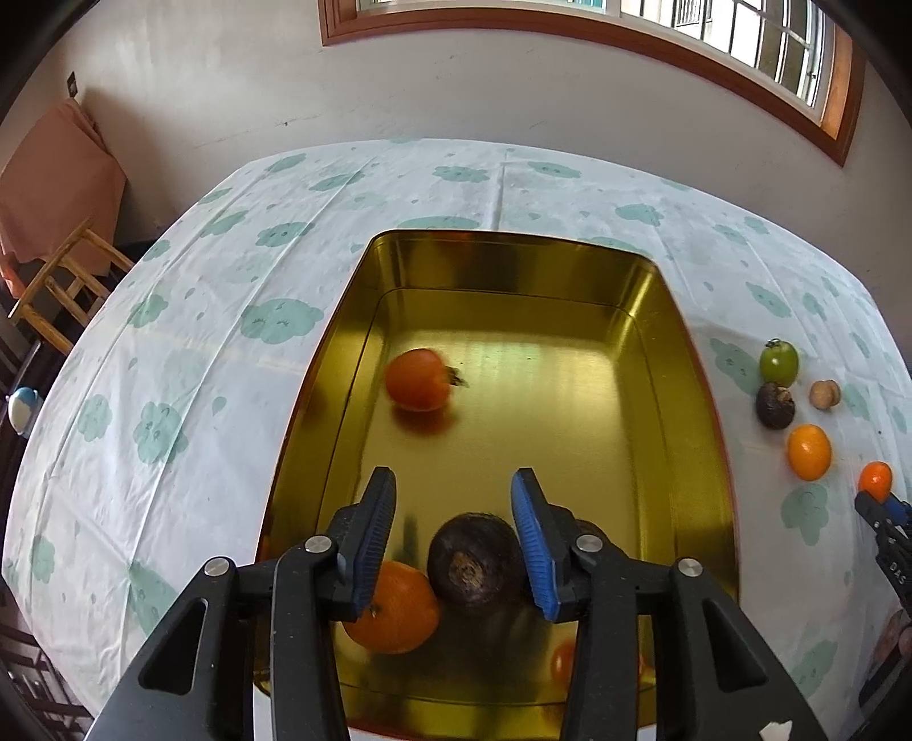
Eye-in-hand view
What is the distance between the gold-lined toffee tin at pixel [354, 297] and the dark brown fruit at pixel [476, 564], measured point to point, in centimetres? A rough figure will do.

Best guess: 13 centimetres.

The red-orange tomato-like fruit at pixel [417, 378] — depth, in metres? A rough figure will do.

It's about 0.17 metres away.

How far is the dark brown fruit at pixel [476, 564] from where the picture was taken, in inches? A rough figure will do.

It's 4 inches away.

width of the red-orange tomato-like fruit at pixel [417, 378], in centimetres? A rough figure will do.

roughly 4 centimetres

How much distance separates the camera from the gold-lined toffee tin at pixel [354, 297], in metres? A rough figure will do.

Approximately 0.17 metres.

